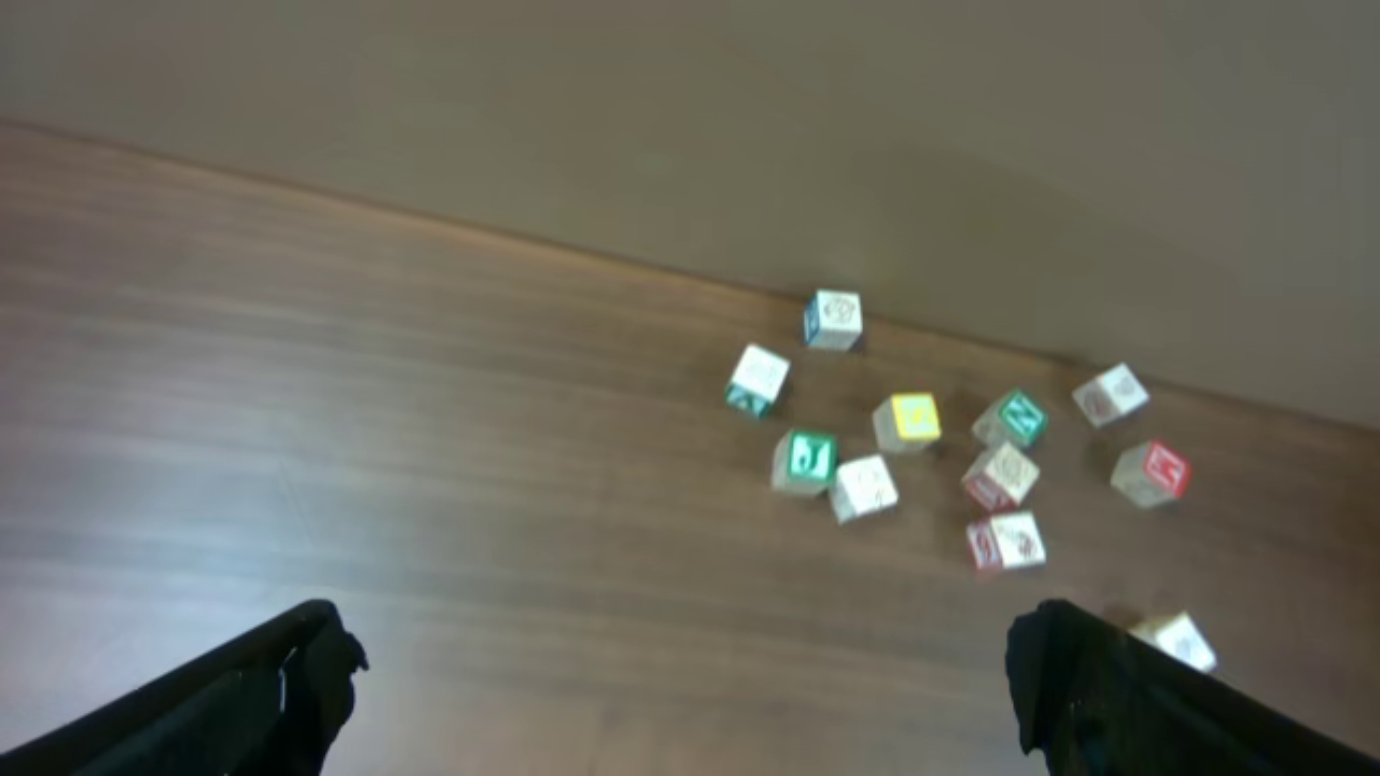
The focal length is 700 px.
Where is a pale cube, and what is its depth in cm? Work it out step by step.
Position in the image: (865, 488)
Opposite edges: (831, 497), (888, 478)
Size in the image = √((888 - 831)² + (497 - 478)²) = 60 px
True size ≈ 3.7 cm
Depth = focal length × true size / size in the image = 700 × 3.7 / 60 = 43.2 cm
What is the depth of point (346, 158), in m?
0.444
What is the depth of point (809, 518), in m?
0.445
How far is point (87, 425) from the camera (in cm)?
38.8
